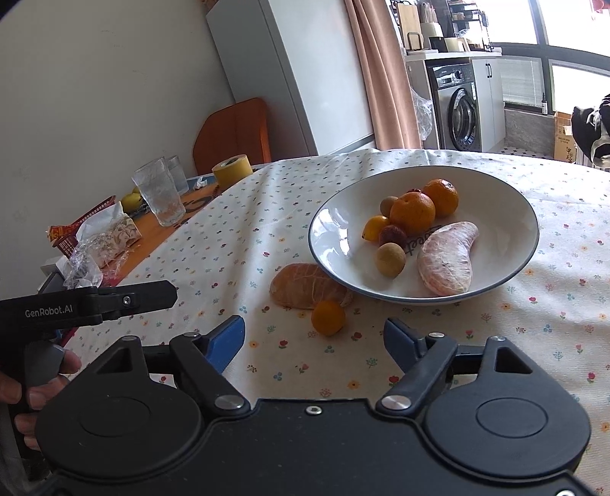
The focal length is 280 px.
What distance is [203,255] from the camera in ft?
1.146

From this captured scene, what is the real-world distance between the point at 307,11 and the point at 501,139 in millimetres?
2053

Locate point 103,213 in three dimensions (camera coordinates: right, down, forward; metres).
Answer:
(-0.438, -0.082, 0.475)

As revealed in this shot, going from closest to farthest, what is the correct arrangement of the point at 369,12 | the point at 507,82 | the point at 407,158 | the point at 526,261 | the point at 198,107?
the point at 526,261 < the point at 407,158 < the point at 369,12 < the point at 198,107 < the point at 507,82

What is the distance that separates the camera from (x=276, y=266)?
29.0 centimetres

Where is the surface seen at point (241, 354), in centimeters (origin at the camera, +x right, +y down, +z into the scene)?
(-5.5, 7.9, 20.5)

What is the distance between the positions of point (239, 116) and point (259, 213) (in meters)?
0.927

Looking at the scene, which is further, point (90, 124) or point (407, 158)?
point (90, 124)

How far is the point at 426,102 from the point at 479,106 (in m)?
0.763

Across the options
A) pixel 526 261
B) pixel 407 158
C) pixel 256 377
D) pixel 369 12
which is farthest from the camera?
pixel 369 12

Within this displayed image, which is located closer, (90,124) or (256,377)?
(256,377)

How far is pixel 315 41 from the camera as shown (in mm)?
833

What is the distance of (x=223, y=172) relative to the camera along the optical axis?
53.4 centimetres

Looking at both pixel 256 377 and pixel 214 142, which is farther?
pixel 214 142

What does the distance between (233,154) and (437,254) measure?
3.665ft

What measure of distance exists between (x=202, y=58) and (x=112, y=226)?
3.490 ft

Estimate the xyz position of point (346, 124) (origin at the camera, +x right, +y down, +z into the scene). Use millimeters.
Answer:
(134, -505, 1043)

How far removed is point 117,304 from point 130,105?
4.124ft

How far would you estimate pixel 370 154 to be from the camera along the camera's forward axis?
17.79 inches

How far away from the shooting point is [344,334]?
0.198 m

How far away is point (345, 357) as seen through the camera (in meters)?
0.182

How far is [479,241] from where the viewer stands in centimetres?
22.0

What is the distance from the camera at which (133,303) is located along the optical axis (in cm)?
14.7
